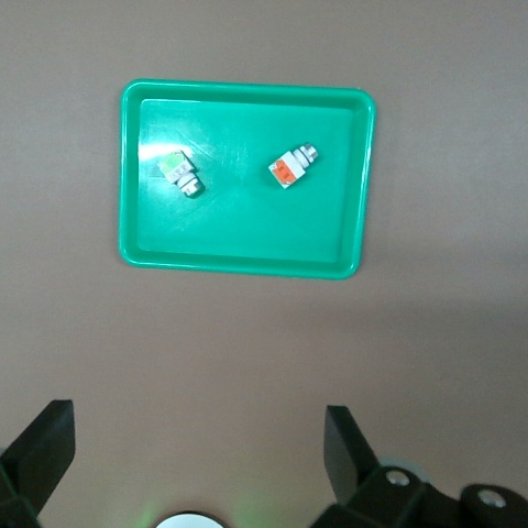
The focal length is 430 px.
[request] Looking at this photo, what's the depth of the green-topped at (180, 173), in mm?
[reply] The green-topped at (180, 173) is at a depth of 575 millimeters.
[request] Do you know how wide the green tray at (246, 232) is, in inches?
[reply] The green tray at (246, 232) is approximately 13.4 inches in width.
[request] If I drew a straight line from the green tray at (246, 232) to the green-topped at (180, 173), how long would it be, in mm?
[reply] distance from the green tray at (246, 232) to the green-topped at (180, 173) is roughly 125 millimeters
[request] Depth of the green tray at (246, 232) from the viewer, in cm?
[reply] The green tray at (246, 232) has a depth from the camera of 61.3 centimeters.
